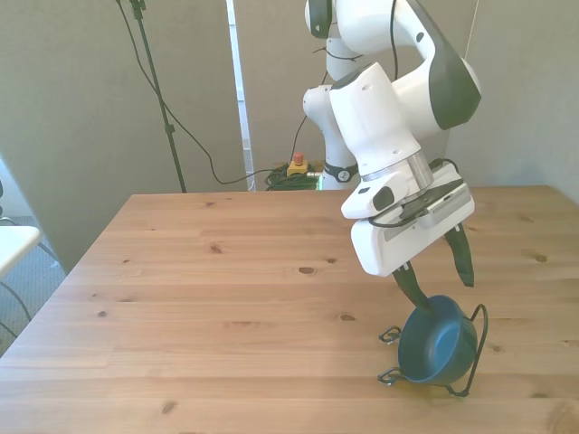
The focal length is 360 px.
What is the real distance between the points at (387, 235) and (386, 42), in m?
0.360
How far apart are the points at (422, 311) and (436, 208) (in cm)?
14.7
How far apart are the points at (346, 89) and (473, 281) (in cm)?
33.2
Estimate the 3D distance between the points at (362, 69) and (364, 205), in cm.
17.2
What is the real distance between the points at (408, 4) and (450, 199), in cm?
31.6
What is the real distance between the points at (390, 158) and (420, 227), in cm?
10.5
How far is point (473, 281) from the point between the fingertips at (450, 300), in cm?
4.4
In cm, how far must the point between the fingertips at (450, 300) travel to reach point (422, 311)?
5.0
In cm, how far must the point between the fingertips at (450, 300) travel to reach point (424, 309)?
5.3
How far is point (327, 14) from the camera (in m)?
0.739
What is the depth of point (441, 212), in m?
0.495
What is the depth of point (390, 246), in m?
0.459
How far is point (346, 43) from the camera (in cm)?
65.7
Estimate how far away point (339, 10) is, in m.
0.637
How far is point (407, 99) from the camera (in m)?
0.490
